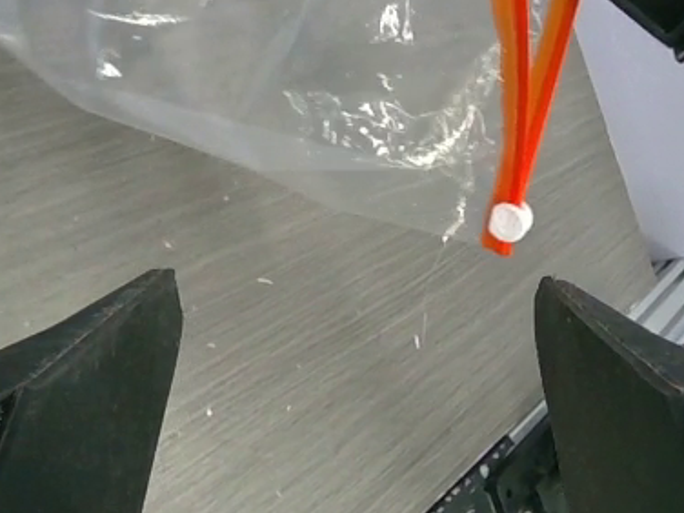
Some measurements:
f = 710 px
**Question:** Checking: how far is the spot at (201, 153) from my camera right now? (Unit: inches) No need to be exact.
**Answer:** That's 15in.

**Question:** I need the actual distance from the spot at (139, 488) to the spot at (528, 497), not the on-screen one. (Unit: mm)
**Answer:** Approximately 442mm.

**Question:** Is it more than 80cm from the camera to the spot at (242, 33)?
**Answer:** No.

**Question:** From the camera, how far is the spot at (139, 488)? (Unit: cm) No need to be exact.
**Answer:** Depth: 13cm.

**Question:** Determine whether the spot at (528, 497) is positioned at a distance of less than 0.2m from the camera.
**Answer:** No.

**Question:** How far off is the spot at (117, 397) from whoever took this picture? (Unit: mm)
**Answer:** It's roughly 113mm from the lens.

